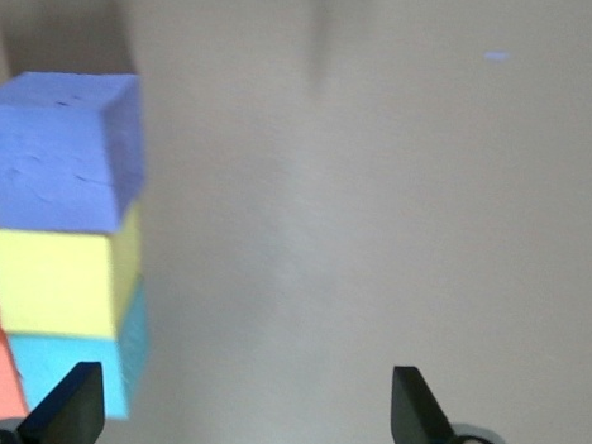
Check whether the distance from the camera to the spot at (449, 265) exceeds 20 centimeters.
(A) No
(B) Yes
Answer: B
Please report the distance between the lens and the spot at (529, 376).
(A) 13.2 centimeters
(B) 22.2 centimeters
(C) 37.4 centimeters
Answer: C
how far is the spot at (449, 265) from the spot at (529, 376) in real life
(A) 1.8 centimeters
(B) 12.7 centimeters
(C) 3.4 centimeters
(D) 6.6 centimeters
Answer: B
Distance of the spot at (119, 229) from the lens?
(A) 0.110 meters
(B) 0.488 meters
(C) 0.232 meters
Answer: C
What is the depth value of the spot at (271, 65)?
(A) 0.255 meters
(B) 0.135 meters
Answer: A
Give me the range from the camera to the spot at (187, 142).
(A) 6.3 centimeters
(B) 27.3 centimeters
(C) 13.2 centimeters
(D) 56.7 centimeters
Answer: B
